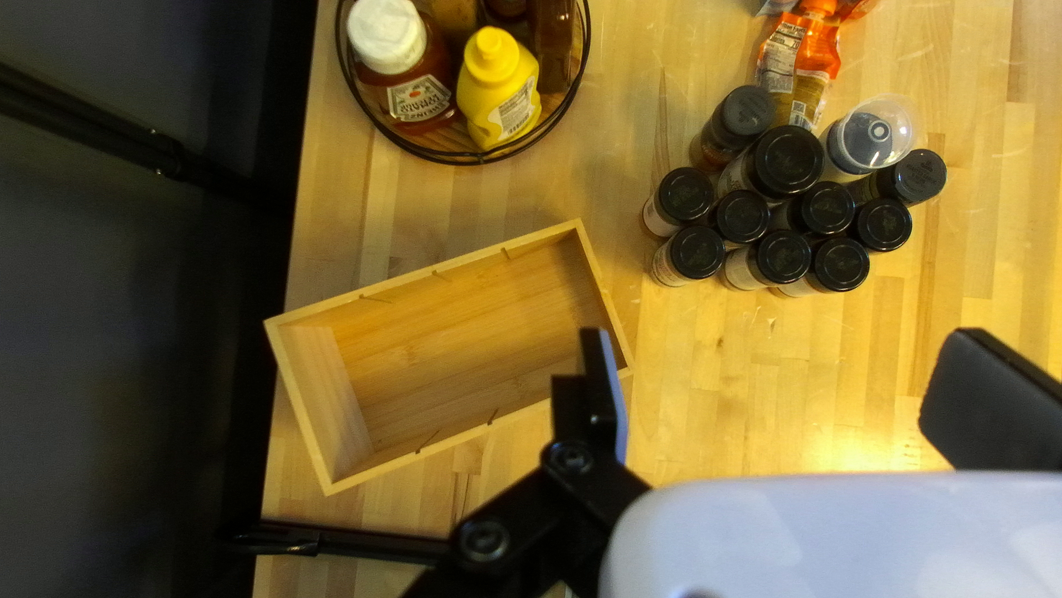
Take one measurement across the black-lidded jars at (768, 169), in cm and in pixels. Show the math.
True span ≈ 5.1 cm
Endpoints: (749, 146), (792, 196)
Apparent span = sqrt((792 - 749)^2 + (196 - 146)^2) = 66 px
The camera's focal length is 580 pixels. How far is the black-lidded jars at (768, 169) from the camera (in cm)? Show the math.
Distance from the camera = focal length * true span / apparent span = 580 * 5.1 / 66 = 44.8 cm
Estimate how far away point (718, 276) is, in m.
0.57
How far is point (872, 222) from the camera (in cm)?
46.4
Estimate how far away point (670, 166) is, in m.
0.58
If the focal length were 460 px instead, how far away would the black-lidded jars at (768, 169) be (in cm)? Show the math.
Distance from the camera = focal length * true span / apparent span = 460 * 5.1 / 66 = 35.5 cm
